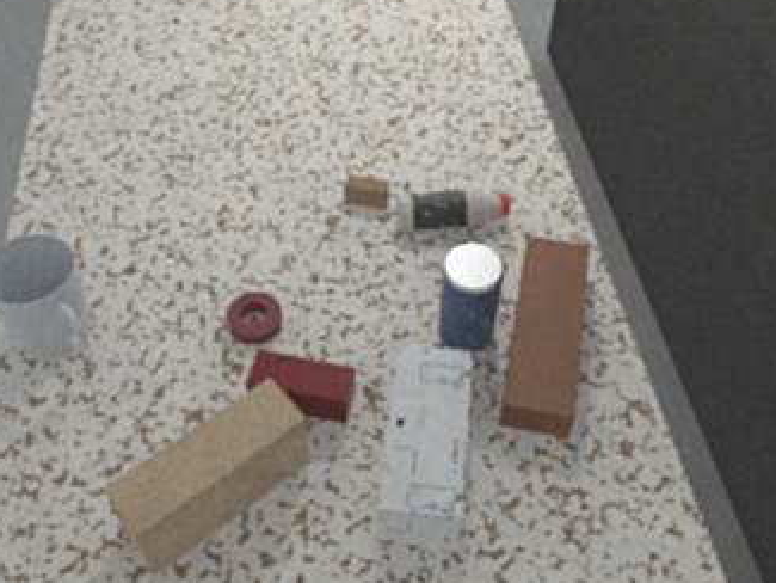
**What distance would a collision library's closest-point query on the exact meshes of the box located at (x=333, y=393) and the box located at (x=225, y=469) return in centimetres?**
1.6

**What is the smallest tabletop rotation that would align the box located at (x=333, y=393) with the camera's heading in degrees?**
79

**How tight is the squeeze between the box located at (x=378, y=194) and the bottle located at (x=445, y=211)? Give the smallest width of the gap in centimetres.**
1.3

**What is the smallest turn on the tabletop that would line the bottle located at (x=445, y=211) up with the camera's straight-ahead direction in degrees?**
82

